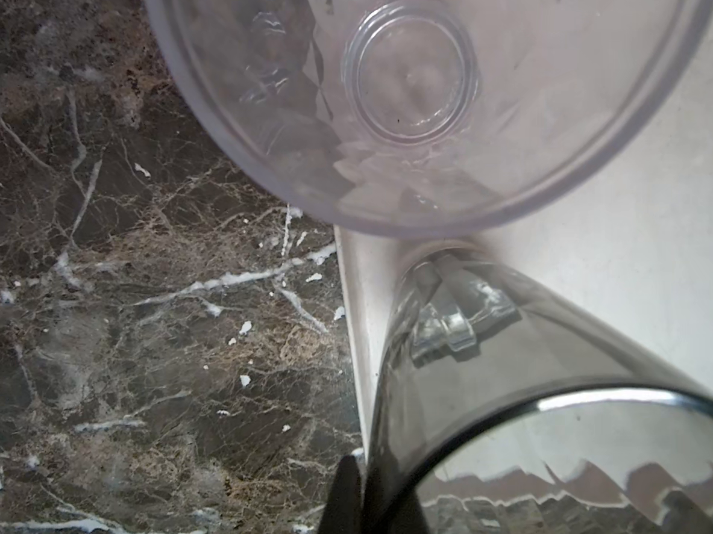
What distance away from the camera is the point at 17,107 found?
0.215 meters

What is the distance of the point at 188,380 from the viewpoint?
24.5 centimetres

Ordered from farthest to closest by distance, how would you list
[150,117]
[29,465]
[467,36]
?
[29,465] → [150,117] → [467,36]

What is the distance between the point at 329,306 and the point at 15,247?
0.180 metres

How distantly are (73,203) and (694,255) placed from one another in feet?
1.051

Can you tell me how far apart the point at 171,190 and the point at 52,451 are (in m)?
0.183

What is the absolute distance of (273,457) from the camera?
252 mm

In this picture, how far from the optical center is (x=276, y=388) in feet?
0.787

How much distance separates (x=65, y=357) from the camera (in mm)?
251

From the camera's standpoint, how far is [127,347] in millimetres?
244

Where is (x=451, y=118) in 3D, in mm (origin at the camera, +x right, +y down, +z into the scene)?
(45, -66, 187)

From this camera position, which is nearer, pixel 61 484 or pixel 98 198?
pixel 98 198

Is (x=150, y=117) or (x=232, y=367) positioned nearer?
(x=150, y=117)

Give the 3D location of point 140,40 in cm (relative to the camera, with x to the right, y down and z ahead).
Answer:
(-10.6, -10.5, 19.9)

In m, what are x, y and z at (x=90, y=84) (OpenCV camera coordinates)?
(-0.135, -0.087, 0.207)

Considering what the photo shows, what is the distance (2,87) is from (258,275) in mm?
160

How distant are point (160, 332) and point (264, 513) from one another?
0.125 meters

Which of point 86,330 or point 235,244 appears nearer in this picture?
point 235,244

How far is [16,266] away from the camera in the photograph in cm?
23.9

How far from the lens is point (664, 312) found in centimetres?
19.9

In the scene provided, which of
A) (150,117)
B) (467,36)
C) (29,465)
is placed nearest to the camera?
(467,36)

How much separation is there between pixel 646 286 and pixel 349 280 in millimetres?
148

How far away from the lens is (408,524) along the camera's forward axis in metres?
0.073
